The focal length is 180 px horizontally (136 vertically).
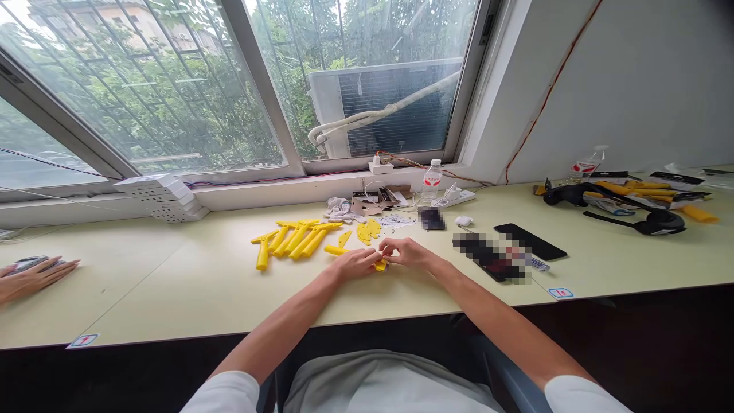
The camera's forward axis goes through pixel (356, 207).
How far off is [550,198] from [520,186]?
197 millimetres

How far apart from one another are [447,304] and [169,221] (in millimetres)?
1101

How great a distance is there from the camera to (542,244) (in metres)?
0.509

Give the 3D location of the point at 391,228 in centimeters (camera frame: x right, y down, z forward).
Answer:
(11.9, 9.5, 62.1)

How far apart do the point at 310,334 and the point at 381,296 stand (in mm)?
1053

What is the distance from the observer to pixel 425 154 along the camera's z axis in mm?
846

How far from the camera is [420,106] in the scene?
70.7cm

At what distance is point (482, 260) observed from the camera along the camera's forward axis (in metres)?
0.463

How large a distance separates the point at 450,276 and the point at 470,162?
0.652 meters

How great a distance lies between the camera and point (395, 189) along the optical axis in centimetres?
79.0

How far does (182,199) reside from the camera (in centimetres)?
72.0

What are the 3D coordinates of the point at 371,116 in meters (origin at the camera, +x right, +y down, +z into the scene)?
(0.060, -0.498, 0.757)

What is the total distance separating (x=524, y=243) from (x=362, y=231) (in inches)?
18.61

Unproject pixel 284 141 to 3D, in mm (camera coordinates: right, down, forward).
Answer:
(-278, -335, 694)

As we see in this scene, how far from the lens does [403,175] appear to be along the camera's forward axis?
78.4 cm

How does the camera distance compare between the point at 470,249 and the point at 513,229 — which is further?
the point at 513,229

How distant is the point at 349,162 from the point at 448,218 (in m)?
0.515

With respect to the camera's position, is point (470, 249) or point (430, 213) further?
point (430, 213)

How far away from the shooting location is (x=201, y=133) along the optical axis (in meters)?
1.305

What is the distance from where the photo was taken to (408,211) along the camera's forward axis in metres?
0.702

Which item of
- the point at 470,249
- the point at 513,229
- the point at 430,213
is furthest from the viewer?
the point at 430,213

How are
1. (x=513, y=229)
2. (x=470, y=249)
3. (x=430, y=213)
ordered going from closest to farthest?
(x=470, y=249), (x=513, y=229), (x=430, y=213)
